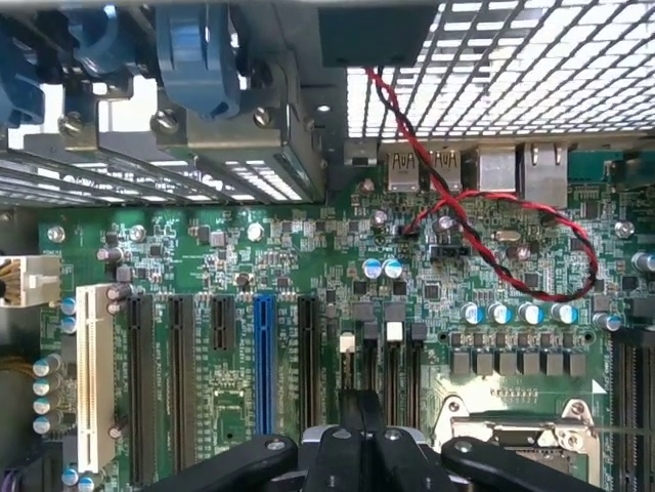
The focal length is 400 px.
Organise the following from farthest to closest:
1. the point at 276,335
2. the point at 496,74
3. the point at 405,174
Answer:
the point at 276,335
the point at 405,174
the point at 496,74

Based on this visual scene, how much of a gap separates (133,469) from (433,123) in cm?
20.1

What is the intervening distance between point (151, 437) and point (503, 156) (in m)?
0.204

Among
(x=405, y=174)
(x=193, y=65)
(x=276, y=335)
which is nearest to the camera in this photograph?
(x=193, y=65)

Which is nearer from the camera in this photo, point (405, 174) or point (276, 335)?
point (405, 174)

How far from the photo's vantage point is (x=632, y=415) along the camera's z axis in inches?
7.16

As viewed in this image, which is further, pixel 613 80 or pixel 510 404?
pixel 510 404

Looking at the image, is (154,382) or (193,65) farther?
(154,382)

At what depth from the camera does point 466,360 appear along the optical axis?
0.183m

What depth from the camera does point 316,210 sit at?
0.192 meters

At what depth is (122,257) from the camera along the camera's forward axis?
19.8cm

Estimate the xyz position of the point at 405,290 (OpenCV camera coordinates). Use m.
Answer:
(0.037, 0.019, 0.190)

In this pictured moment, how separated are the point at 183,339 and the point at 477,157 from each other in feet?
0.507

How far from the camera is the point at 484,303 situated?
188 millimetres

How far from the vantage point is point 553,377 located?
18.6 centimetres

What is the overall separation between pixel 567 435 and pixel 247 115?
194 mm

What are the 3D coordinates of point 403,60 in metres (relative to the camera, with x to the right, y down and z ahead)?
(0.012, -0.030, 0.062)

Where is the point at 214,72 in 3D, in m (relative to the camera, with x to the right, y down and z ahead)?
(-0.019, -0.031, 0.069)

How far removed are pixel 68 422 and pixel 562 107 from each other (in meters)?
0.251

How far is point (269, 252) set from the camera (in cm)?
19.4

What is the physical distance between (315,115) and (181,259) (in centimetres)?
10.9

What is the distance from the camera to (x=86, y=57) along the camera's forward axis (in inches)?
2.87

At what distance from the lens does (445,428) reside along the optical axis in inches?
7.39
